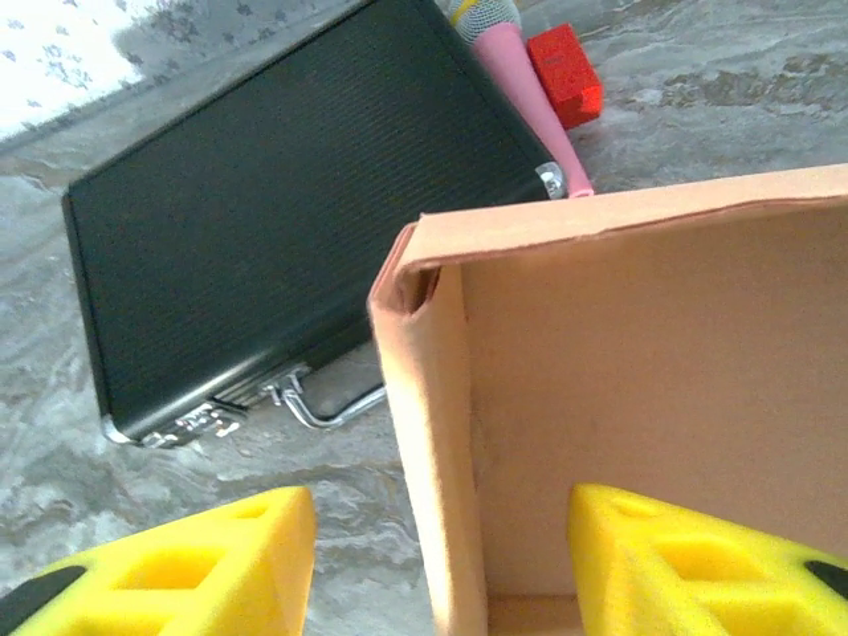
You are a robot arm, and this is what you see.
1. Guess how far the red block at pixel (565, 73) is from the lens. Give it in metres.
0.329 m
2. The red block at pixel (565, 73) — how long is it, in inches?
2.6 in
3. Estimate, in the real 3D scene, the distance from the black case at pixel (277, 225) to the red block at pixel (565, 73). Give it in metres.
0.204 m
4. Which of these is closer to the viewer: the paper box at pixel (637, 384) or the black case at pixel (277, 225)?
the paper box
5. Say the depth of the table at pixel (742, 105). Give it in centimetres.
32.2 cm
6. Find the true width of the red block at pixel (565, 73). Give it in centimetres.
3.4 cm
